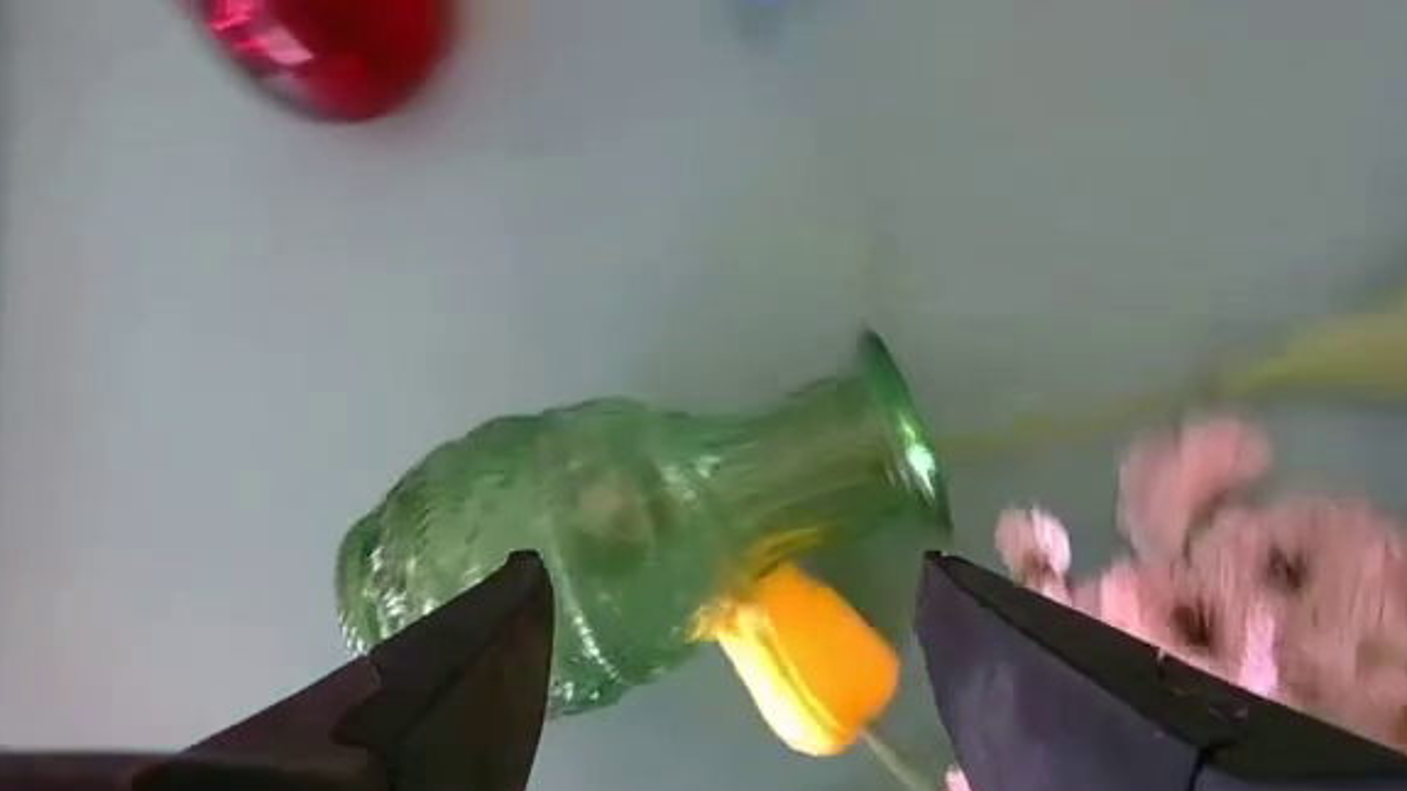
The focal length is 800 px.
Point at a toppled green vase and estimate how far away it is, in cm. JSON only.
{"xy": [639, 535], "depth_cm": 16.2}
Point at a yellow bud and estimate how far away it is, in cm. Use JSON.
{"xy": [803, 659], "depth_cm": 17.8}
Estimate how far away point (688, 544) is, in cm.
16.5
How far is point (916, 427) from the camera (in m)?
0.167
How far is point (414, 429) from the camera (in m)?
0.244
